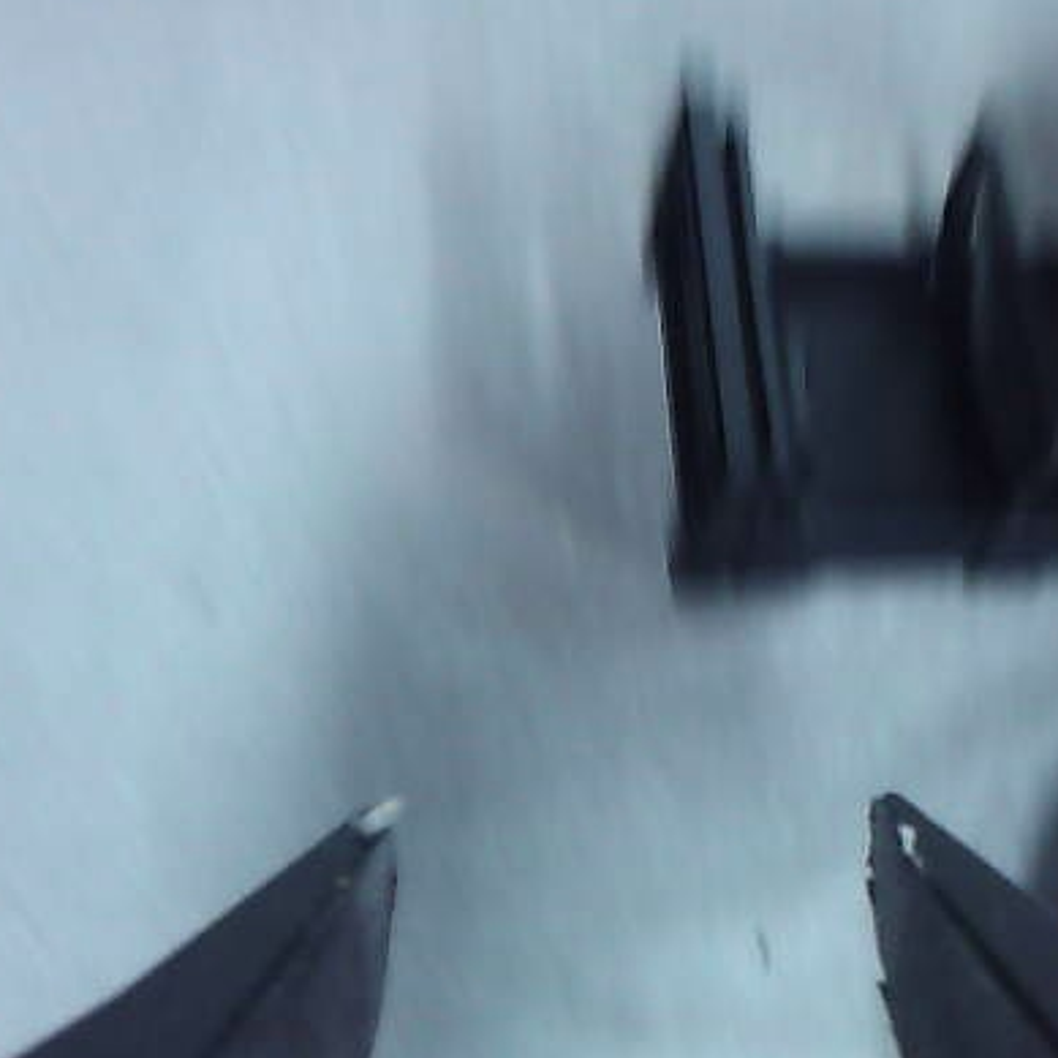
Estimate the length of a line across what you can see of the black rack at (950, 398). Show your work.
Real size ~ 12.6 cm
Edges: (977, 138), (988, 567)
Size in pixels = sqrt((988 - 977)**2 + (567 - 138)**2) = 429 px
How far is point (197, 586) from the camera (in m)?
0.351
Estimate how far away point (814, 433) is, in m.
0.392
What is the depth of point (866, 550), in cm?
36.2
